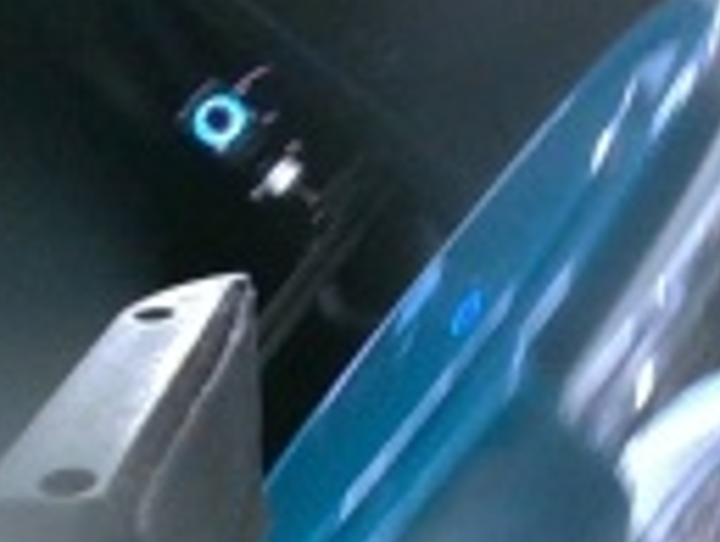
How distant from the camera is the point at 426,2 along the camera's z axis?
1.346 metres

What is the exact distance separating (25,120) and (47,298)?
0.707 feet

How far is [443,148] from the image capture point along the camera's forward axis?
4.746 ft

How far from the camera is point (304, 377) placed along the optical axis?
1440mm

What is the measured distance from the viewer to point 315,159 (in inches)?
59.66

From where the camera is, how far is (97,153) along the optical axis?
146.9 cm

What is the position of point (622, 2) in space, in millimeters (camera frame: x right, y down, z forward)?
(268, -273, 1222)

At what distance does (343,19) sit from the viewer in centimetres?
142.0

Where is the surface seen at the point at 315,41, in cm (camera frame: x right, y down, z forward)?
(-5.0, -27.0, 144.7)

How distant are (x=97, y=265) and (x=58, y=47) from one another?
0.888ft

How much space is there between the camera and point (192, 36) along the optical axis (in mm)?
1531

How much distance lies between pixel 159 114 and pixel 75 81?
0.104 meters

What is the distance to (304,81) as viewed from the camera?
1.469 meters

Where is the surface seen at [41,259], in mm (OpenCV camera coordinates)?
(-356, -12, 1411)

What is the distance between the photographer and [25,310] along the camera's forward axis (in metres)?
1.386

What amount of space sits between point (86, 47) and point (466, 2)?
47.5 centimetres
